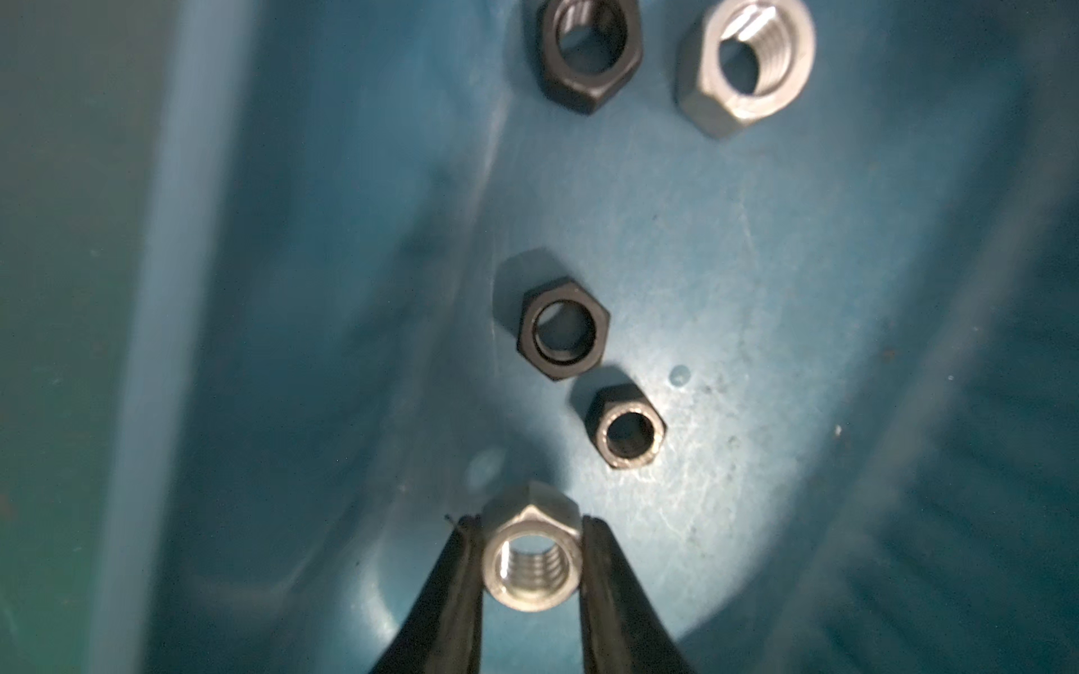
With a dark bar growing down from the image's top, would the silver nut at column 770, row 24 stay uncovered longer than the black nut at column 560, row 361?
no
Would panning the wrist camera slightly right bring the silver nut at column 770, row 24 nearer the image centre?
yes
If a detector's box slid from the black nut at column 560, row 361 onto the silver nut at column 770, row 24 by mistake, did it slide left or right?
right
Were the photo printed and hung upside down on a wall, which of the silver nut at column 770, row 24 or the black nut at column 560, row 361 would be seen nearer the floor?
the silver nut
